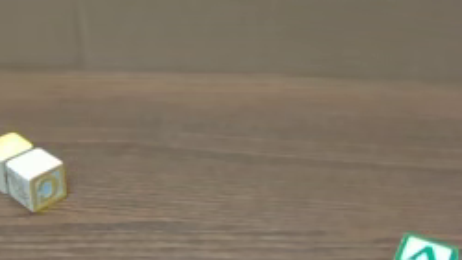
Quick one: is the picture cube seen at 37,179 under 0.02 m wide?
Nope
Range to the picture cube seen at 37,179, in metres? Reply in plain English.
0.417 m.
